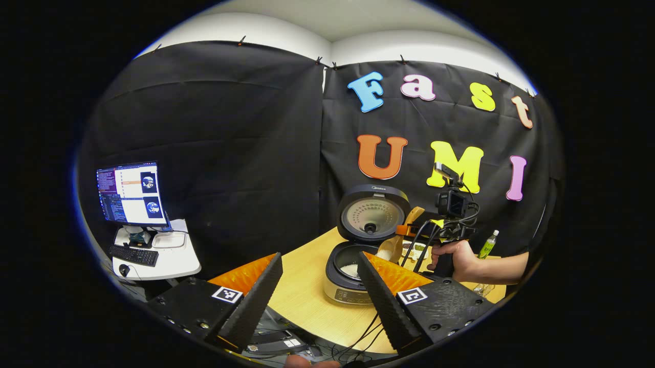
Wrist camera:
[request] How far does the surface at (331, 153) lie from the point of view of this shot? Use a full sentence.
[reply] The surface at (331, 153) sits 108.2cm from the camera.
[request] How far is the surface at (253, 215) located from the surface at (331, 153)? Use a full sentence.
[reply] The direct distance between the surface at (253, 215) and the surface at (331, 153) works out to 67.5cm.
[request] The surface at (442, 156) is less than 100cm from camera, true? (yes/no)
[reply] yes
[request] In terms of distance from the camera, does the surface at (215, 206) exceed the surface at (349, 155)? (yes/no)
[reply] no
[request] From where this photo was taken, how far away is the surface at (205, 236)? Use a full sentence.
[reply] The camera sees the surface at (205, 236) at a depth of 67.6cm.
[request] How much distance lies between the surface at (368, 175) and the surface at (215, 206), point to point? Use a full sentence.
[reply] The estimated distance from the surface at (215, 206) to the surface at (368, 175) is 90.4cm.
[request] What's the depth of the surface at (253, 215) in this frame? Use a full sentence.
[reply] The z-distance from the camera to the surface at (253, 215) is 86.4cm.
